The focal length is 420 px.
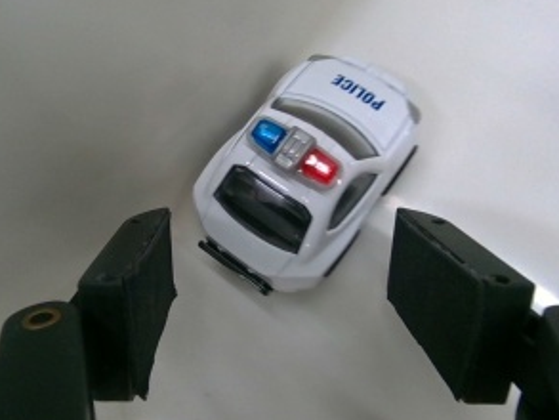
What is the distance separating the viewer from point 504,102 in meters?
0.12

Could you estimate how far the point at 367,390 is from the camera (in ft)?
0.38

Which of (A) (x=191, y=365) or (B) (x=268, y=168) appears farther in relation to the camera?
(A) (x=191, y=365)

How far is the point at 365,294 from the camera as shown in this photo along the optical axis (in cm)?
12.0

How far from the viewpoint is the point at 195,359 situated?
12.2 centimetres

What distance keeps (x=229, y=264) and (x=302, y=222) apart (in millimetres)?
26

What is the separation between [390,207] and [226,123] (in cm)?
5.3

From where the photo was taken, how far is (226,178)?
9.7 centimetres

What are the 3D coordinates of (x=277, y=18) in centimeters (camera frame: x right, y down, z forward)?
(-0.1, -5.0, 10.8)

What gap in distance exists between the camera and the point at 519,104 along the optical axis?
0.12 meters

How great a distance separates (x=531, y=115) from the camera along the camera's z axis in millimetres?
123

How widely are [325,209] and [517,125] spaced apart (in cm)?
7.0

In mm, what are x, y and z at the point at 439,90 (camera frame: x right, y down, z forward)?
(47, -35, 127)

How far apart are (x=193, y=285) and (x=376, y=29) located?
3.84 inches

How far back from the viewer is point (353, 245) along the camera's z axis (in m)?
0.12

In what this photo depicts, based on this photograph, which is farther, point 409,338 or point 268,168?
point 409,338

